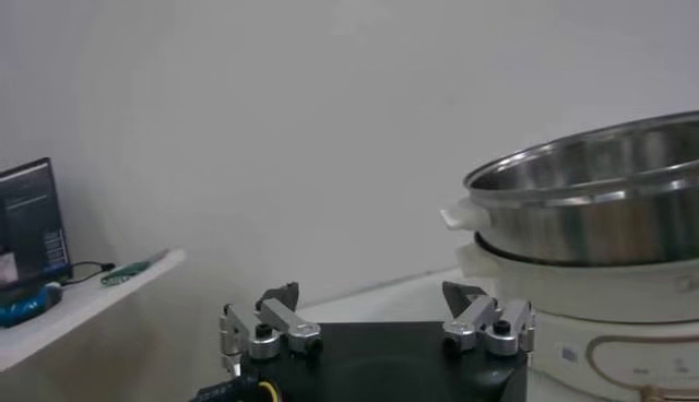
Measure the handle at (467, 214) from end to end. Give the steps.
Physical size ~ 4.5 cm
Opposite edges: (444, 222), (485, 209)
Apparent size = sqrt((485 - 444)**2 + (222 - 209)**2) = 43 px
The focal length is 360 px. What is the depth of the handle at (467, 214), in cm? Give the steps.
Depth = focal length * physical size / apparent size = 360 * 4.5 / 43 = 37.7 cm
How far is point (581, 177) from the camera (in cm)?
49.8
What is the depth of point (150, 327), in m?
0.815
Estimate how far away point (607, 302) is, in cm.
30.3
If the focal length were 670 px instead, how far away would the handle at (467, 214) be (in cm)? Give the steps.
Depth = focal length * physical size / apparent size = 670 * 4.5 / 43 = 70.1 cm
